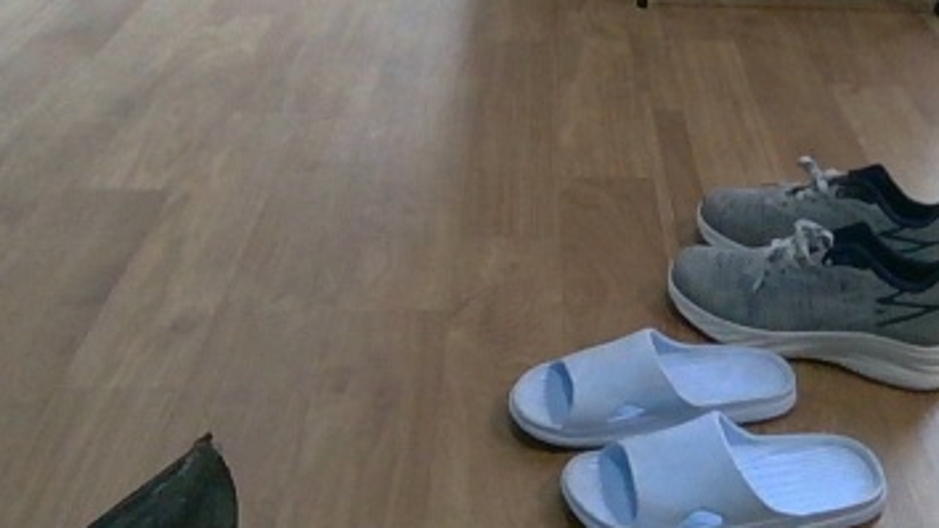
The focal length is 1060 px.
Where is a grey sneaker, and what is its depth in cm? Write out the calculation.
Location: (823, 298)
Opposite edges: (806, 357), (838, 231)
Span in pixels = √((838 - 806)² + (357 - 231)²) = 130 px
Physical span ≈ 11.0 cm
Distance from the camera = focal length · physical span / span in pixels = 1060 · 11.0 / 130 = 89.7 cm
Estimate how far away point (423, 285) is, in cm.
96.2
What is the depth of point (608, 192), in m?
1.118
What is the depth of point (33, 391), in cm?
82.5
